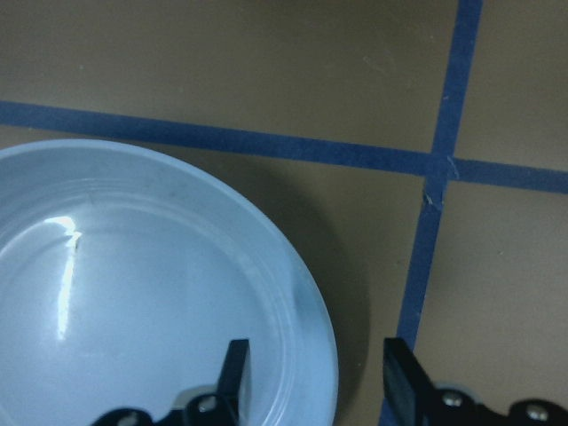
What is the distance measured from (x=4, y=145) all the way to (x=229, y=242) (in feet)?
0.346

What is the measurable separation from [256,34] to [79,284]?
0.441ft

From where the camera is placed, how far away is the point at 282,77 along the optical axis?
171mm

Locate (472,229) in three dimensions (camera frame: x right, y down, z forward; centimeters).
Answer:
(8.2, 0.9, 18.4)

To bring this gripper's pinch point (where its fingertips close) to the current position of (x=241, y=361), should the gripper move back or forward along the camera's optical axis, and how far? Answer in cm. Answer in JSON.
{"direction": "back", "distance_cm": 2.5}

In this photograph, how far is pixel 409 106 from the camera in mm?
173

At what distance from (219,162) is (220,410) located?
102mm

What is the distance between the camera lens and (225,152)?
17.7 cm

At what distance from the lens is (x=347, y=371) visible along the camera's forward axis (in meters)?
0.197

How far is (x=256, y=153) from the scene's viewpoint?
0.177 meters

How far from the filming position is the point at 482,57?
6.68 inches

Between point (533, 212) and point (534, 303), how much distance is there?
43 millimetres

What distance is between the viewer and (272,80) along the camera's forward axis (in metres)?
0.171

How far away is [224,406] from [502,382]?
0.504 feet

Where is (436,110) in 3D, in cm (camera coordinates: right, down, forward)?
(6.2, -4.2, 17.4)

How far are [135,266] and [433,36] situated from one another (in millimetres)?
161

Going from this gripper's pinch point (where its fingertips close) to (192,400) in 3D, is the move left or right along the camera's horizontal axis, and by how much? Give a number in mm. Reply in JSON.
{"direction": "left", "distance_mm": 38}

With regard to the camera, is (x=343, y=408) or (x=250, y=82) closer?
(x=250, y=82)

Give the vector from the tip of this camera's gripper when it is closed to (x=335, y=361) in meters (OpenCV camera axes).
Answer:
(0.008, 0.003, 0.010)

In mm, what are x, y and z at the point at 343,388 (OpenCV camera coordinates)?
(26, 86, 199)

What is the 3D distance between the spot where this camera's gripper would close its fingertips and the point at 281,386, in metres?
0.043

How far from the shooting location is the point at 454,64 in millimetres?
170

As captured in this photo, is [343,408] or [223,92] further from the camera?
[343,408]

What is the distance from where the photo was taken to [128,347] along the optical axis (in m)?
0.191
